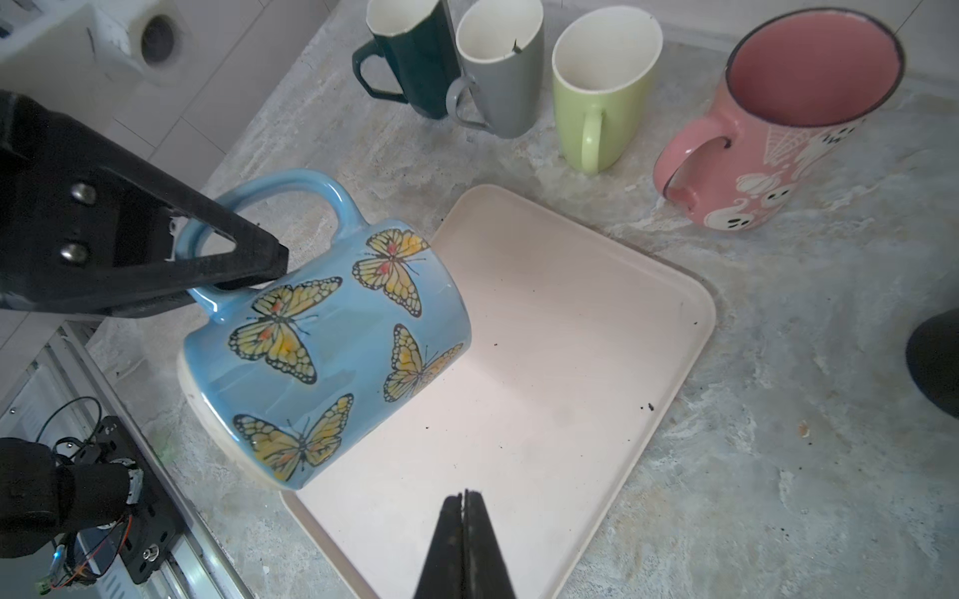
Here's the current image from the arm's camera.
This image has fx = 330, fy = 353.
Q: The pink mug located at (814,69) or the pale tray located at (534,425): which one is nearer the fingertips?
(A) the pink mug
(B) the pale tray
A: (B) the pale tray
